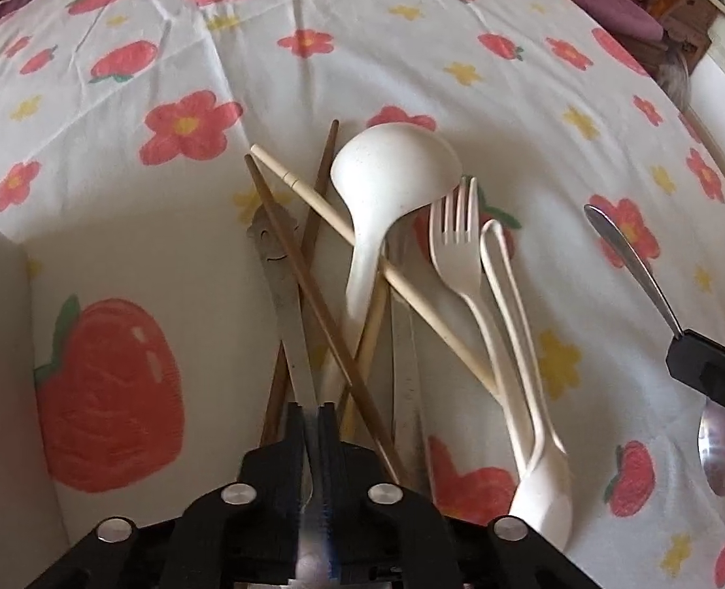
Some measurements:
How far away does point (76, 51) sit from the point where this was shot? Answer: Its depth is about 20.7 centimetres.
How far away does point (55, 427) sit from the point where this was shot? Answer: 11.9 centimetres, roughly.
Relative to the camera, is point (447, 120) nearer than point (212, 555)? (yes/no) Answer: no
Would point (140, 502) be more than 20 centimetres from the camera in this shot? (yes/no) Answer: no
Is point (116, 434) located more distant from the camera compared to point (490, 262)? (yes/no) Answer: no
